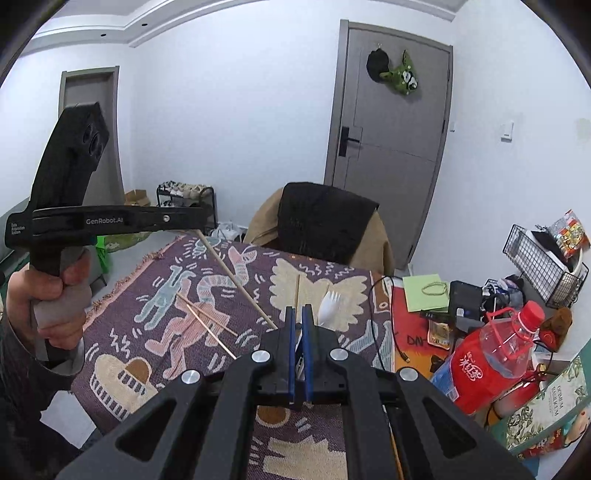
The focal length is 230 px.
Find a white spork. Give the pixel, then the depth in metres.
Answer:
[330,302], 0.281 metres

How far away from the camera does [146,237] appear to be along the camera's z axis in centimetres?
204.3

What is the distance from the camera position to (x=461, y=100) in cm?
92.9

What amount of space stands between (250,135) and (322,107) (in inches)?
24.30

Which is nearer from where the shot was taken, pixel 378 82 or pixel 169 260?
pixel 169 260

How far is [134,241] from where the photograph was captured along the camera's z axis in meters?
1.95

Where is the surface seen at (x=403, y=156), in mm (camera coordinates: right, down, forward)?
(811, -722, 1445)

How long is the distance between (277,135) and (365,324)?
5.241 feet

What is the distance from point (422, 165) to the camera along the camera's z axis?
4.706 feet

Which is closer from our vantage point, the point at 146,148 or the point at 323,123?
the point at 323,123

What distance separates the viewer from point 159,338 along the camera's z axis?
15.12 inches

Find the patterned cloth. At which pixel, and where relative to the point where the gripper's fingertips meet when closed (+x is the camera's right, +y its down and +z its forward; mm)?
(155, 332), offset (-296, 131, 264)

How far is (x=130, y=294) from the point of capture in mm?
466

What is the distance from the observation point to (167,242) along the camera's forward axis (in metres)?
2.00

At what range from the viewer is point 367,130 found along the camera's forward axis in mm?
1422

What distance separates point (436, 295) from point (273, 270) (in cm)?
45.5

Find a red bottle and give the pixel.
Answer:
(491, 354)

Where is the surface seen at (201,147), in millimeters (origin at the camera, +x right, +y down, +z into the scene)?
(-853, -964, 1794)

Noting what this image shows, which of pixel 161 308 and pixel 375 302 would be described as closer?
pixel 161 308

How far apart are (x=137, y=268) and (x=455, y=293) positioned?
82.6cm

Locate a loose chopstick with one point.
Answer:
(296,291)
